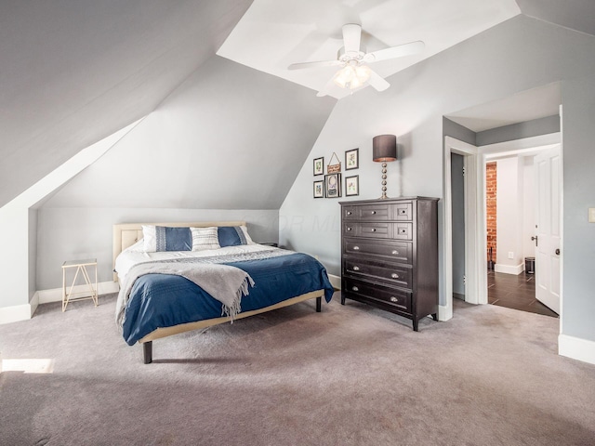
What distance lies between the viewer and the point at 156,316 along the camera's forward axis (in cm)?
217

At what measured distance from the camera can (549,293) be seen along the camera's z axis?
132 inches

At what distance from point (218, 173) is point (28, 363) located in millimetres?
3045

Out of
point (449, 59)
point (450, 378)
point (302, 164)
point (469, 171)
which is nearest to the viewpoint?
point (450, 378)

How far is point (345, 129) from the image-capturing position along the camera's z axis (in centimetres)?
421

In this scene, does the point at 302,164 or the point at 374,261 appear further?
the point at 302,164

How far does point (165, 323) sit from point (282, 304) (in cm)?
118

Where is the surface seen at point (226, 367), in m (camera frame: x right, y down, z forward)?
(-0.55, 1.11, 2.17)

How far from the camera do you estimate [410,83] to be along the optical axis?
333 cm

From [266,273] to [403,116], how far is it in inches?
97.2

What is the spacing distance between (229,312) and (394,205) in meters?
1.96

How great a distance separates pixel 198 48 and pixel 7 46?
1801 millimetres

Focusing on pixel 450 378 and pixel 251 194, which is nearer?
pixel 450 378

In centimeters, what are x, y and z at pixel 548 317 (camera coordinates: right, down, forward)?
(278, 104, 313)

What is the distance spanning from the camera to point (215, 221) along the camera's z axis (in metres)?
5.12

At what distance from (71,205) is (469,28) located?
203 inches

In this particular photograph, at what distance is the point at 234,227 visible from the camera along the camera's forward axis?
15.6 ft

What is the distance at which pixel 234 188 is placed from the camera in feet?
15.9

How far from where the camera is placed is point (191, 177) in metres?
4.30

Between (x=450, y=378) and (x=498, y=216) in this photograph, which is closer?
(x=450, y=378)

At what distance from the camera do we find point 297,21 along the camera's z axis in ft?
7.97

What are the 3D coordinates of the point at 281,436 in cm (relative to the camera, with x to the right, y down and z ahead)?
(-9, 113, 150)

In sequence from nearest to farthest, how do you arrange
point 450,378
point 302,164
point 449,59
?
point 450,378
point 449,59
point 302,164
